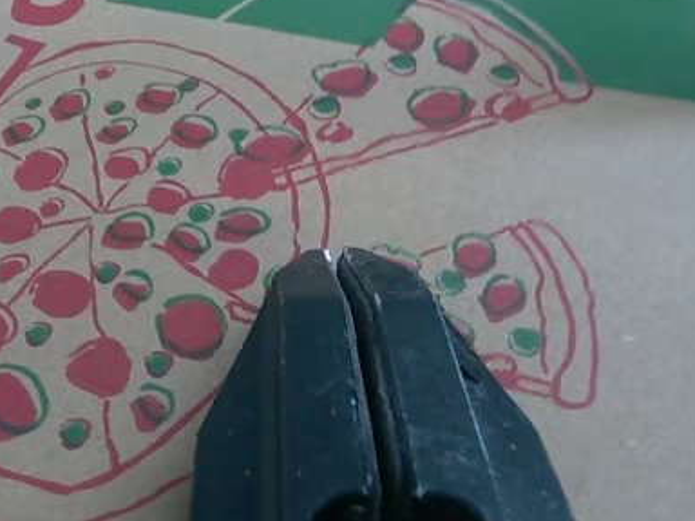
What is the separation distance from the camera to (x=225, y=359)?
9.7 centimetres

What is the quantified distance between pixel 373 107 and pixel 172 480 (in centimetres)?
7.1

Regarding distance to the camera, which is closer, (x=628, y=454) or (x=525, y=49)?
(x=628, y=454)

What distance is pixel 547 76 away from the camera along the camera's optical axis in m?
0.136

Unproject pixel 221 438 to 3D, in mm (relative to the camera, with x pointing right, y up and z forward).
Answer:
(-12, -17, 68)

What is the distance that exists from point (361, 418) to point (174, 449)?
4.0 centimetres

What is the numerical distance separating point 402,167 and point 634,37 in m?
0.060

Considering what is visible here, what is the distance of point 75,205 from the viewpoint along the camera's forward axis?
0.116 m

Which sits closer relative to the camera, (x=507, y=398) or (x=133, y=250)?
(x=507, y=398)

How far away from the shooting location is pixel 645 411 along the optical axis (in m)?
0.099

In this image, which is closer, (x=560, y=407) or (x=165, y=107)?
(x=560, y=407)

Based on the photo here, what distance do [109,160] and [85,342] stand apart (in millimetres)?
37

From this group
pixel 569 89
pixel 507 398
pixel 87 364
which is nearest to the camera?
pixel 507 398

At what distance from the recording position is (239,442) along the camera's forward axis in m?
0.065

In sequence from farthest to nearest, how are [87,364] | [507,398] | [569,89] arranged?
1. [569,89]
2. [87,364]
3. [507,398]

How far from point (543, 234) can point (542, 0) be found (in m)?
0.063

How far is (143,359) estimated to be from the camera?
9.9 centimetres

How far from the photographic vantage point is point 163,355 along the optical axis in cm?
10.0

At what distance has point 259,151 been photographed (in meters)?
0.124

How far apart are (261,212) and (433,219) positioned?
2.8 cm

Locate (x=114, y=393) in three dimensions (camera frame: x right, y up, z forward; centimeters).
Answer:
(-3.1, -1.8, 9.4)

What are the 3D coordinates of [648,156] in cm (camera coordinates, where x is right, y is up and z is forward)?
(5.1, 1.8, 12.6)

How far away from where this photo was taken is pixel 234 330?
0.105 metres
